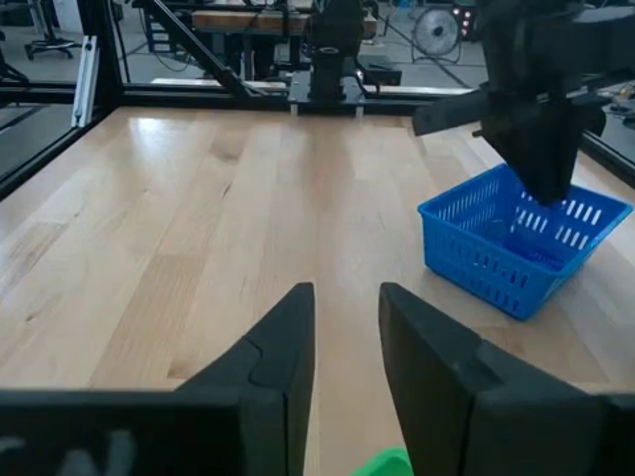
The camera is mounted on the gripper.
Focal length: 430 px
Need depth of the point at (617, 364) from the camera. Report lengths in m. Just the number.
0.302

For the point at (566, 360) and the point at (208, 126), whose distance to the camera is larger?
point at (208, 126)

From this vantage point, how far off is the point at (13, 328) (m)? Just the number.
0.291

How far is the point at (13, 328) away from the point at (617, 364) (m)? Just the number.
0.420

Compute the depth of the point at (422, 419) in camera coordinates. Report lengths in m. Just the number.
0.079

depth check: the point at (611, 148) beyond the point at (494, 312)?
Yes

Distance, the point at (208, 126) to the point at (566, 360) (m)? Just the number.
0.572

